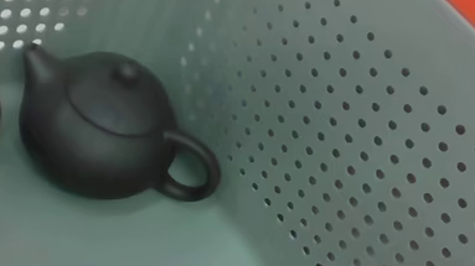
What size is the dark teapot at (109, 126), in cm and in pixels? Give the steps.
True span ≈ 8.5 cm
Endpoints: (21, 116), (188, 135)
Span in the image = √((188 − 21)² + (135 − 116)²) = 168 px
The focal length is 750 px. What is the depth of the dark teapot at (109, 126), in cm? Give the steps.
Depth = focal length × true span ÷ span in the image = 750 × 8.5 ÷ 168 = 37.9 cm
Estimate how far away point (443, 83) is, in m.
0.288
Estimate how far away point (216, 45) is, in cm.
37.6
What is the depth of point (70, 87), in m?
0.363
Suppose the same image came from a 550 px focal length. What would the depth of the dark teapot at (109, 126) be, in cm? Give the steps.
Depth = focal length × true span ÷ span in the image = 550 × 8.5 ÷ 168 = 27.8 cm
